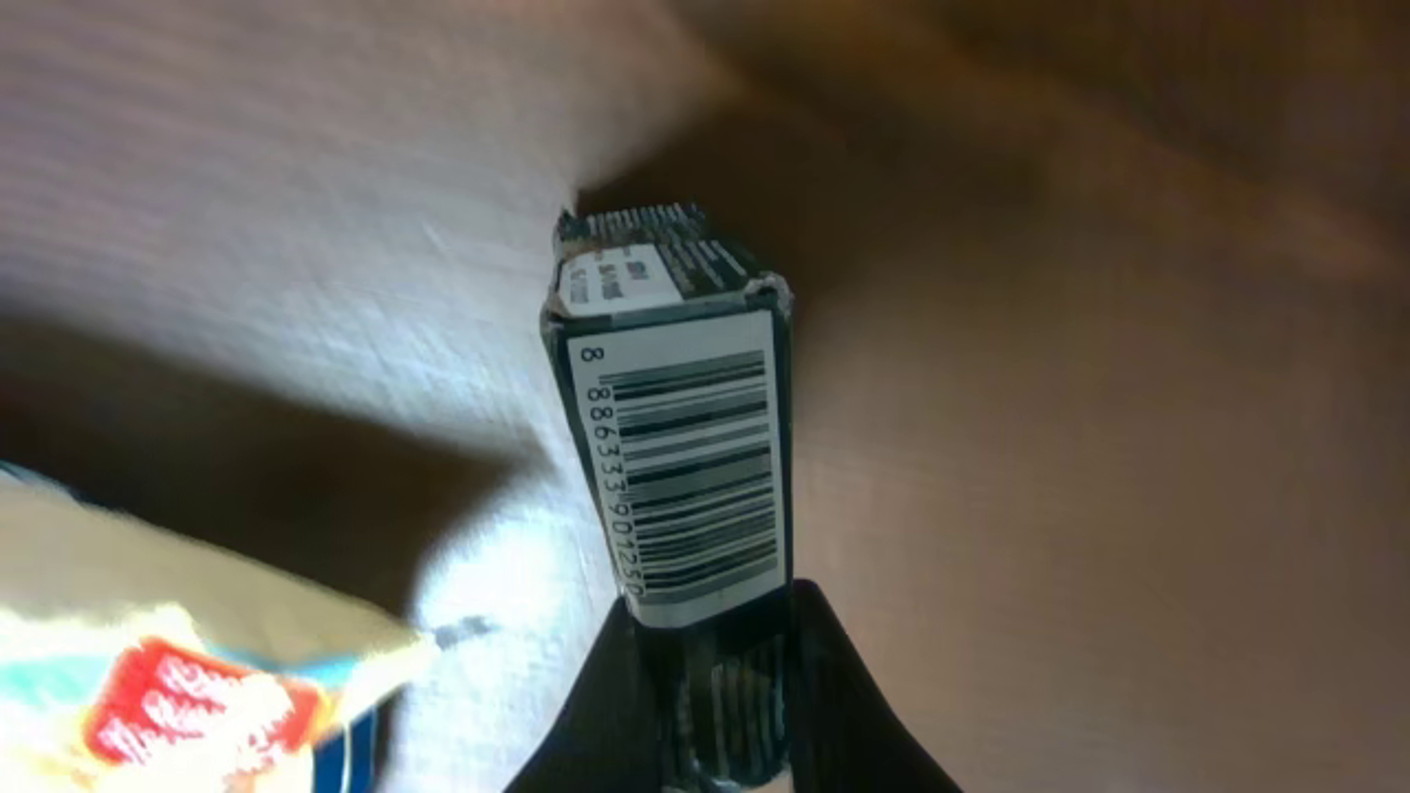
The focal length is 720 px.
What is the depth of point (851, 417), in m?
0.14
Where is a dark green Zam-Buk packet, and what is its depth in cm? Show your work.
Pixel: (668, 311)
Endpoints: (570, 417), (790, 415)
Apparent span = √((790 - 570)² + (417 - 415)²) = 220 px
Physical span ≈ 2.1 cm
Depth = focal length · physical span / apparent span = 720 · 2.1 / 220 = 6.9 cm
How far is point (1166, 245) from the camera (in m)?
0.14
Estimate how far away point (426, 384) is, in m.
0.13
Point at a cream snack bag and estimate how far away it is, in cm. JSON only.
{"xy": [188, 661], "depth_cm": 10.1}
